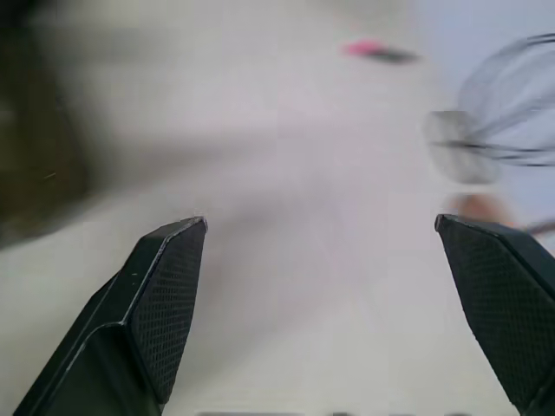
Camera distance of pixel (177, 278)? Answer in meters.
Around 0.079 m.
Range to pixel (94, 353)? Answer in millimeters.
56 mm, roughly.
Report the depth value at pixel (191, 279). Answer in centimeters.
About 8.9 cm from the camera.
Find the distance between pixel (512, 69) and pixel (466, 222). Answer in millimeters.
I get 628 mm.
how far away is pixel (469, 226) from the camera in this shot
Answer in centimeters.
The depth is 8.6 cm.
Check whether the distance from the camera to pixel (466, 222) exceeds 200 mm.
nope
